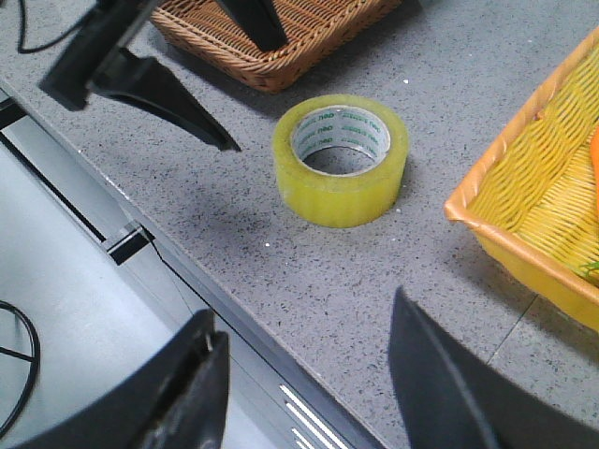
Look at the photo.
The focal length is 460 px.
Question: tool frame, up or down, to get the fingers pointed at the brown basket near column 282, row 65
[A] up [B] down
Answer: A

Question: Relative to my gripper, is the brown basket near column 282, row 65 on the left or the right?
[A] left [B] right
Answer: A

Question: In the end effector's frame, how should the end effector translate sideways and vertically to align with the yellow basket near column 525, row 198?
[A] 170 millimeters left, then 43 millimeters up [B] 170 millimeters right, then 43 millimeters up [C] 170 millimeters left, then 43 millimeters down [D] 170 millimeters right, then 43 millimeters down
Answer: D

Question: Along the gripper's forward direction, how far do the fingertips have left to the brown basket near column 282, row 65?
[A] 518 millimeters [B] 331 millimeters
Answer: B

